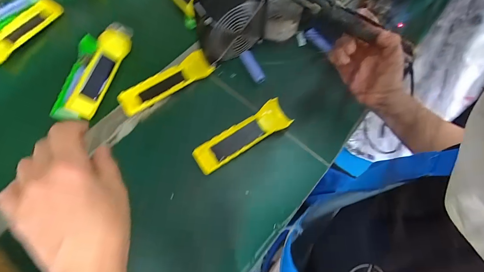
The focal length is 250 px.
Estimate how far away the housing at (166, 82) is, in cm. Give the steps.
Edge pixels: (121, 108), (207, 60)
True size ≈ 16.9 cm
Apparent size = √((207 - 121)² + (108 - 60)²) = 98 px
Depth = focal length · true size / apparent size = 250 · 16.9 / 98 = 43.1 cm
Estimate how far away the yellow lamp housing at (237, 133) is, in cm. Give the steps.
Edge pixels: (198, 166), (282, 110)
True size ≈ 16.2 cm
Apparent size = √((282 - 198)² + (166 - 110)²) = 101 px
Depth = focal length · true size / apparent size = 250 · 16.2 / 101 = 40.1 cm
